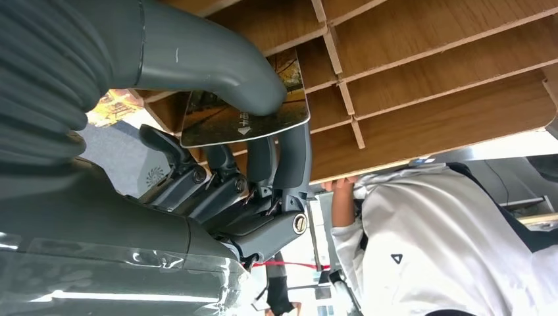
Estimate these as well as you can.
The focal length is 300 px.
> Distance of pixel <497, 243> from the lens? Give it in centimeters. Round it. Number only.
65
